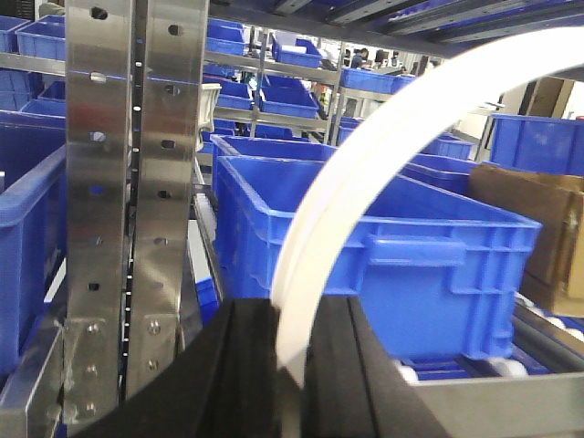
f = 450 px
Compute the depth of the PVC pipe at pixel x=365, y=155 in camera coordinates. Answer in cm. Roughly 9.6 centimeters
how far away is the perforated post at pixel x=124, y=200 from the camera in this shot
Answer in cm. Roughly 41.2 centimeters
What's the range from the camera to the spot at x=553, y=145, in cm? Roughly 108.8 centimeters
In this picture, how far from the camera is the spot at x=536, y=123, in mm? Roughly 1097 millimeters
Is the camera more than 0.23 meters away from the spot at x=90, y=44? Yes
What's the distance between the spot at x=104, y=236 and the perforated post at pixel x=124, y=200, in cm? Roughly 4.0 centimeters
